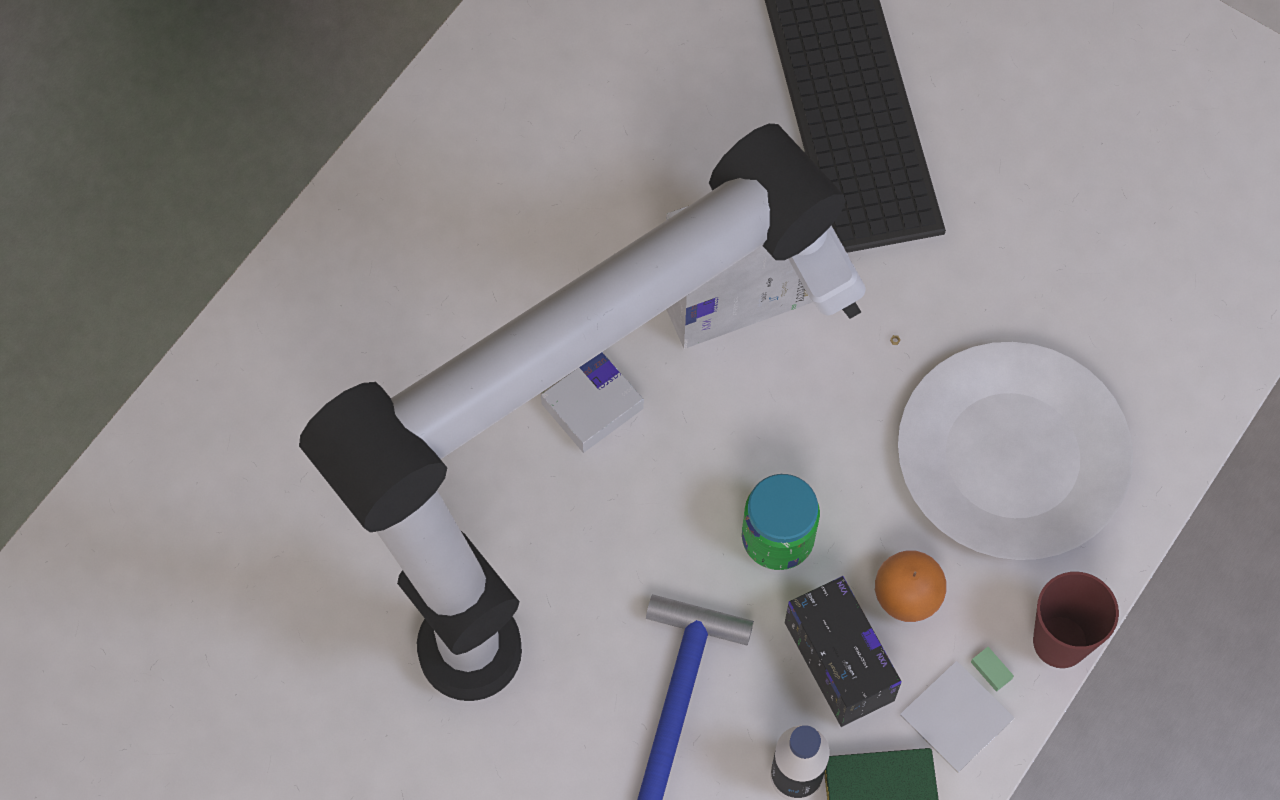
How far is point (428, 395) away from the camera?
6.385 ft

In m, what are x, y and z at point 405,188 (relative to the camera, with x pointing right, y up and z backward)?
(-0.266, 0.240, -2.756)

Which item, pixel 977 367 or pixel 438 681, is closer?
pixel 438 681

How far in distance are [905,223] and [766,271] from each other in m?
0.228

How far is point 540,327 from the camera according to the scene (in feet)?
6.537

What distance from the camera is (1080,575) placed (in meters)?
2.469

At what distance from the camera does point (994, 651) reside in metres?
2.548

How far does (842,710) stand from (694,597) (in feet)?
0.680

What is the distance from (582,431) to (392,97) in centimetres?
48.2

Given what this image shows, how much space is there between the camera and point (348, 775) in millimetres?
2493

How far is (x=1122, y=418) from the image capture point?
8.618 feet

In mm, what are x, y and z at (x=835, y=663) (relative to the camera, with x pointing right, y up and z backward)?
(198, -267, -2465)

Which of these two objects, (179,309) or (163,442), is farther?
(179,309)

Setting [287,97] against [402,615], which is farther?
[287,97]

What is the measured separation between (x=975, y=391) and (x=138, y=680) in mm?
946

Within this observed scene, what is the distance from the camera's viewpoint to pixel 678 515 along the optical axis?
2.605m

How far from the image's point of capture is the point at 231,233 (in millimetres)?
3553
